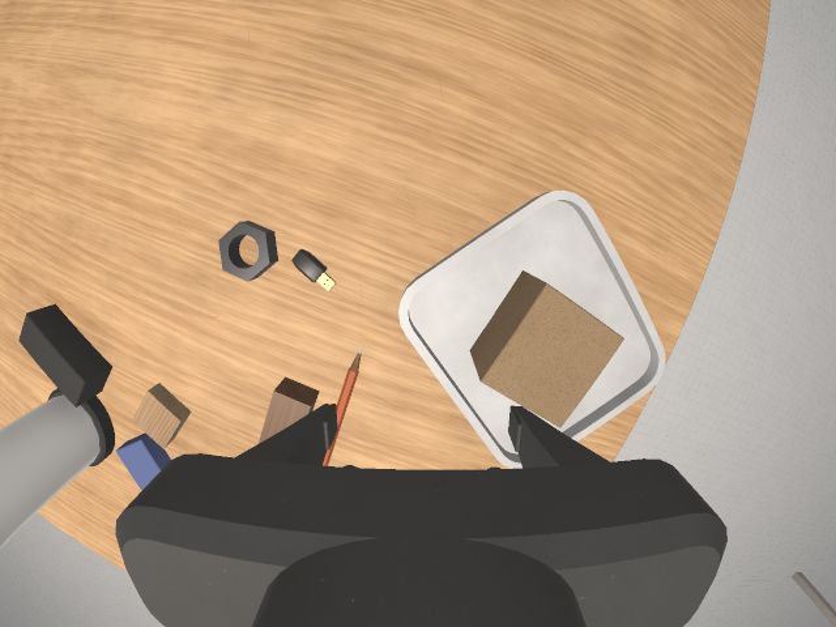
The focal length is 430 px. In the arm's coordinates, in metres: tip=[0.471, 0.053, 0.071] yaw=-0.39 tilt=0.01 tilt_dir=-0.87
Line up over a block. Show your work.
Block: at (288, 406)
Where the gripper would land: (422, 322)
Gap right in the picture ≈ -0.100 m
Gap up in the picture ≈ -0.059 m
Picture right, in the arm's axes = (cos(yaw), sin(yaw)) = (cos(-0.39), sin(-0.39)) = (0.925, -0.380)
Picture up, in the arm's axes = (-sin(yaw), cos(yaw)) = (0.380, 0.925)
Move = gap right * picture right + gap up * picture up = -0.100 * (0.925, -0.380) + (-0.059) * (0.380, 0.925) = (-0.115, -0.017) m
Target = tip + move = (0.471, 0.053) + (-0.115, -0.017) = (0.356, 0.036) m
Distance to move = sqrt((-0.115)^2 + (-0.017)^2) = 0.116 m
Lined up before moving (within 0.02 m)? 0.116 >= 0.02, so no
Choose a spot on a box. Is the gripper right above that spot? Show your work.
Box: at (542, 349)
Where the gripper would land: (422, 322)
Gap right in the picture ≈ 0.073 m
Gap up in the picture ≈ -0.001 m
Picture right, in the arm's axes = (cos(yaw), sin(yaw)) = (cos(-0.39), sin(-0.39)) = (0.925, -0.380)
Picture up, in the arm's axes = (-sin(yaw), cos(yaw)) = (0.380, 0.925)
Move = gap right * picture right + gap up * picture up = 0.073 * (0.925, -0.380) + (-0.001) * (0.380, 0.925) = (0.067, -0.029) m
Target = tip + move = (0.471, 0.053) + (0.067, -0.029) = (0.538, 0.024) m
Distance to move = sqrt(0.067^2 + (-0.029)^2) = 0.073 m
Lined up (within 0.02 m)? 0.073 >= 0.02, so no
